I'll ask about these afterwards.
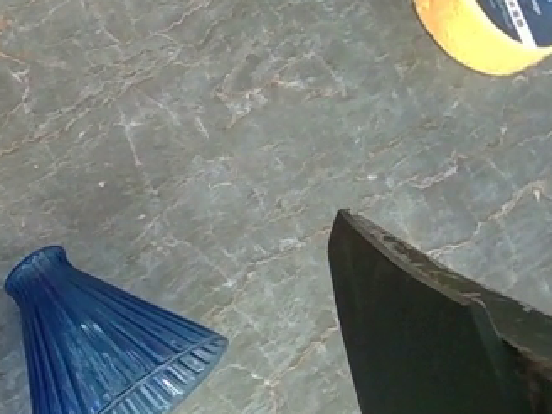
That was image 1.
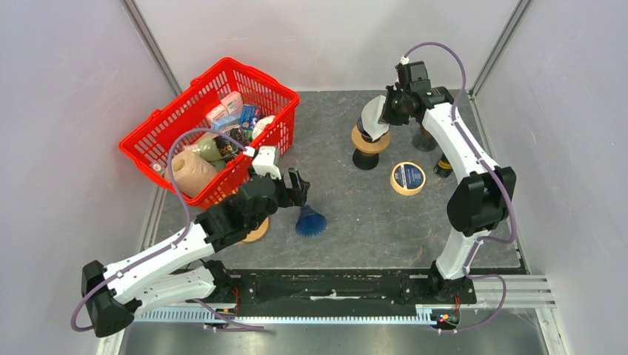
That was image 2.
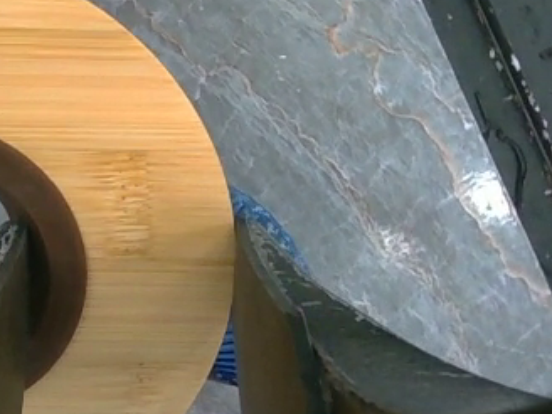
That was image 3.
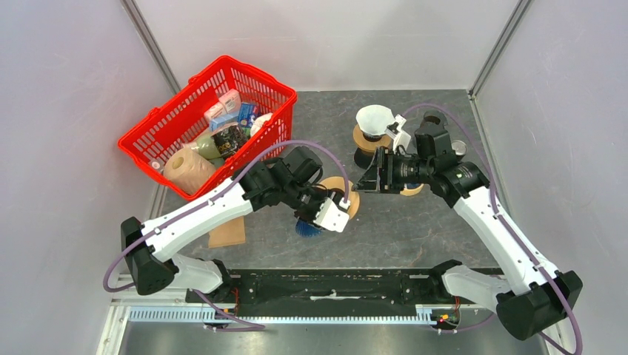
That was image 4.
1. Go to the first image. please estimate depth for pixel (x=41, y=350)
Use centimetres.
29.5 centimetres, roughly.
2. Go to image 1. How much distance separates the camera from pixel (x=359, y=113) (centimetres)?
That's 44.3 centimetres.
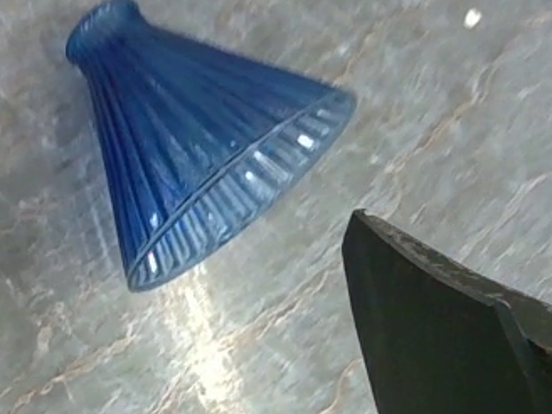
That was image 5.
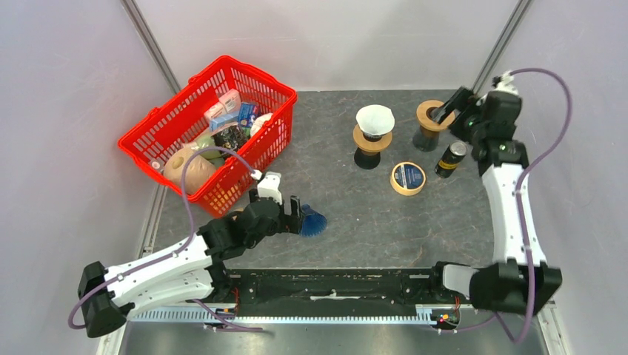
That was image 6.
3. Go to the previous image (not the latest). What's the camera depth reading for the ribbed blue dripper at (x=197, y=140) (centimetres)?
It's about 21.6 centimetres away.
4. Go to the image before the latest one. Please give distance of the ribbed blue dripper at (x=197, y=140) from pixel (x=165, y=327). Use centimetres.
It's about 8.9 centimetres.
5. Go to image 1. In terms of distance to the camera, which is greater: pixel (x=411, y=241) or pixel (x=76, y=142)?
Pixel (x=411, y=241), it's more distant.
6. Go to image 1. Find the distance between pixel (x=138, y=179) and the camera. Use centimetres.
The depth is 36.7 centimetres.
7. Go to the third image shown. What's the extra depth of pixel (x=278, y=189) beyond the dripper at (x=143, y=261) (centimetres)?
Looks like 20.7 centimetres.
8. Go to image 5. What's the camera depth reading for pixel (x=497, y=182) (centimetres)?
33.5 centimetres.
